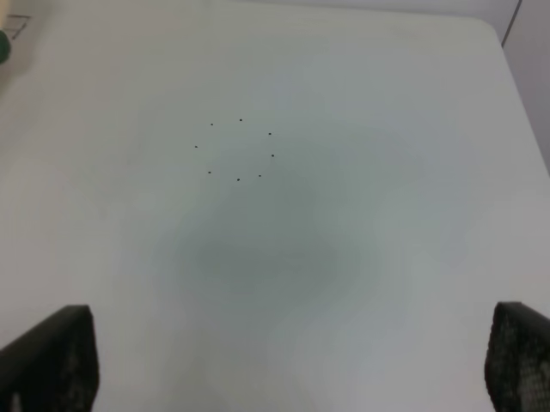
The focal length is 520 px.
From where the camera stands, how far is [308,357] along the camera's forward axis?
357mm

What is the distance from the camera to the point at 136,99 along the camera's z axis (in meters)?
0.532

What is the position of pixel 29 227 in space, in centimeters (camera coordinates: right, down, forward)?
(-19.7, 1.4, 42.4)

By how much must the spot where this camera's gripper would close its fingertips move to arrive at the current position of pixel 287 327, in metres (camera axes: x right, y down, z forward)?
(0.006, 0.054, 0.251)

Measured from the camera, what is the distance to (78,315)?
109 mm

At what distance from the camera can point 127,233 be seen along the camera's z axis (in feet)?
1.382

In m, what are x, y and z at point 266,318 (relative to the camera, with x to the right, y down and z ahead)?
(-0.004, 0.079, 0.375)

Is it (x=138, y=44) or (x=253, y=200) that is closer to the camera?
(x=253, y=200)

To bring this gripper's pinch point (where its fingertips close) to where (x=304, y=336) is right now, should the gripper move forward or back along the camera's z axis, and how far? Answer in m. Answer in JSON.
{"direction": "forward", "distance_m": 0.247}

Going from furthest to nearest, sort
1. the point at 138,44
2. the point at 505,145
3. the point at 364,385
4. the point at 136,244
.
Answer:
the point at 138,44 > the point at 505,145 > the point at 136,244 > the point at 364,385

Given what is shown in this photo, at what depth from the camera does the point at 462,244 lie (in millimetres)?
420

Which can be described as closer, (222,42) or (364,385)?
(364,385)

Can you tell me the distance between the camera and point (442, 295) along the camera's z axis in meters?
0.389

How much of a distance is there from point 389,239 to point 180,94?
26.4 centimetres

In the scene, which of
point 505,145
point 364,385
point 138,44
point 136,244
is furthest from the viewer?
point 138,44

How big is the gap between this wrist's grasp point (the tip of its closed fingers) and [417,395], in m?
0.256

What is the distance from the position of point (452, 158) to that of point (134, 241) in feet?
0.966

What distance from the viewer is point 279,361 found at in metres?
0.355

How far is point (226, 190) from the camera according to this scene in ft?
1.486

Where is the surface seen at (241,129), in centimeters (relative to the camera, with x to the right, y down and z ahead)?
(-3.0, -7.8, 50.6)

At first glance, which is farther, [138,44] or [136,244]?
[138,44]

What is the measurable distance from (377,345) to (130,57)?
1.348 feet

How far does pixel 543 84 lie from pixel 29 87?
60.6 cm

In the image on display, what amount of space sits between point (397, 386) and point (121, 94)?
38.6cm

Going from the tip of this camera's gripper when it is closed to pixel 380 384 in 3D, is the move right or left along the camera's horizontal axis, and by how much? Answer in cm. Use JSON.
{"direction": "right", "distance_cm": 6.6}

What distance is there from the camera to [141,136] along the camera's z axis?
1.626ft

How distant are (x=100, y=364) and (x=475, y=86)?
0.452 m
